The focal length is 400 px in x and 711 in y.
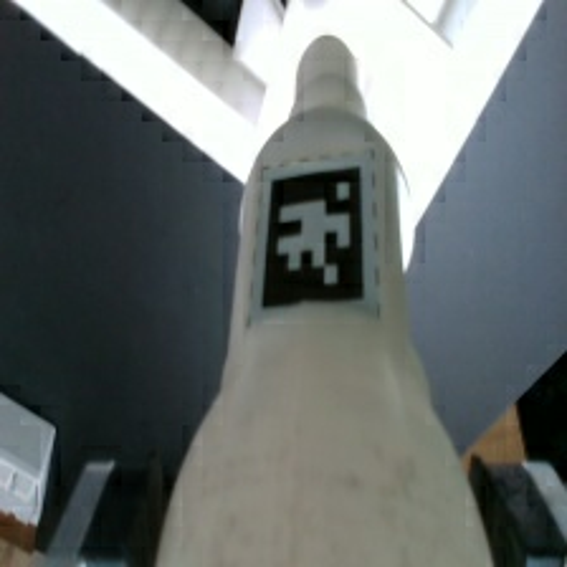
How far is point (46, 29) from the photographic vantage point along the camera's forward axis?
0.724ft

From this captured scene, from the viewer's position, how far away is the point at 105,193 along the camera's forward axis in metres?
0.266

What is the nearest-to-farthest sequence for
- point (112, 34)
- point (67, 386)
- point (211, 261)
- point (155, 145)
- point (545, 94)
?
point (112, 34) → point (545, 94) → point (155, 145) → point (211, 261) → point (67, 386)

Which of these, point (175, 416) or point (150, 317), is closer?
point (150, 317)

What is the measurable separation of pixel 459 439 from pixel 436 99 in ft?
0.697

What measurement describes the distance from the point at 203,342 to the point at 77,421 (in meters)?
0.161

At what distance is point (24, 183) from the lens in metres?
0.269

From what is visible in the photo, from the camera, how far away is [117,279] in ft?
0.982

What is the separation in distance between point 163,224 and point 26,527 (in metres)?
0.366

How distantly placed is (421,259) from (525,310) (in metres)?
0.076

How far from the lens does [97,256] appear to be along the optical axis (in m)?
0.291

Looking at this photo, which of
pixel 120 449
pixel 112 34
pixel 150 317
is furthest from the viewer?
pixel 120 449

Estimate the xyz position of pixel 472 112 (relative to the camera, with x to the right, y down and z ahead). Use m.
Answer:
(0.083, -0.042, 0.180)

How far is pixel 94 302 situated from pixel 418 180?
0.808 ft

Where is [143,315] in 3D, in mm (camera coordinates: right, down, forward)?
(-113, 16, 313)

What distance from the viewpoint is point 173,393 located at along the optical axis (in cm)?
35.4

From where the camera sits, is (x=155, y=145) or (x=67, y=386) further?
(x=67, y=386)

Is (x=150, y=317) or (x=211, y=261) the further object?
(x=150, y=317)

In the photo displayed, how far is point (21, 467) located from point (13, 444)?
14 millimetres

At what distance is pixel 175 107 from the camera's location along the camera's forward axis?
0.197m

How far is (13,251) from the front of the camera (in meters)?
0.298

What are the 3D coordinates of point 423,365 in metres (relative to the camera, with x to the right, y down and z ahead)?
(0.103, 0.037, 0.302)

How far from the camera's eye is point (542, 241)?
245 mm
